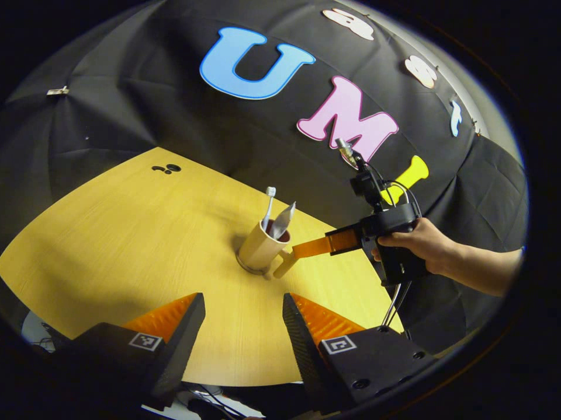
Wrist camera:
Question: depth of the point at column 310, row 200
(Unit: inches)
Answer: It's roughly 32.0 in from the lens.

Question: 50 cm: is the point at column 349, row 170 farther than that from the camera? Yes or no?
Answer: yes

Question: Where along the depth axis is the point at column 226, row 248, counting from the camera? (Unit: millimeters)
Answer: Looks like 389 mm.

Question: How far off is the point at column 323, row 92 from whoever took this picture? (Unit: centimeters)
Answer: Estimated at 51.3 cm.

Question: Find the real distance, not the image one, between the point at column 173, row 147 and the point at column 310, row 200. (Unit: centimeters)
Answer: About 61.5 cm.

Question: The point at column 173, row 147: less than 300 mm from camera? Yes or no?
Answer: no

